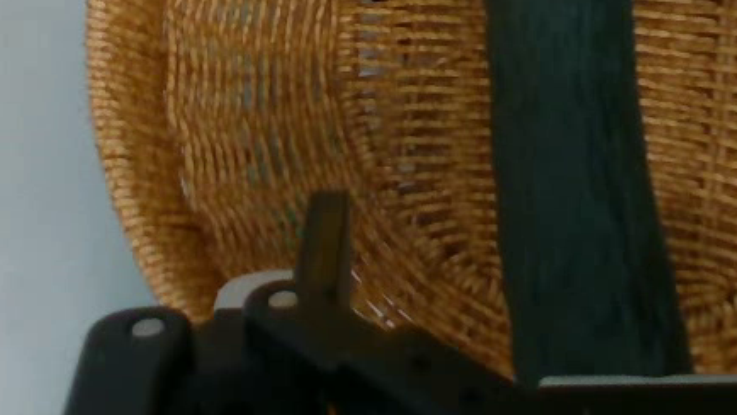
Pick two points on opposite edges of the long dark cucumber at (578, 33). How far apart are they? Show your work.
Actual size ≈ 3.2 cm
Endpoints: (487, 45), (632, 27)
Size in the image = √((632 − 487)² + (45 − 27)²) = 146 px
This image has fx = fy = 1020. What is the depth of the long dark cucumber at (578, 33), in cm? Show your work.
Depth = focal length × actual size / size in the image = 1020 × 3.2 / 146 = 22.4 cm
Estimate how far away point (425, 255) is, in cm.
30.3
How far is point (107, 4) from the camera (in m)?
0.271
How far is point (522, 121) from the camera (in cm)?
21.9
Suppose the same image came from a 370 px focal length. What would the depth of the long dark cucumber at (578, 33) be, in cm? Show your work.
Depth = focal length × actual size / size in the image = 370 × 3.2 / 146 = 8.1 cm
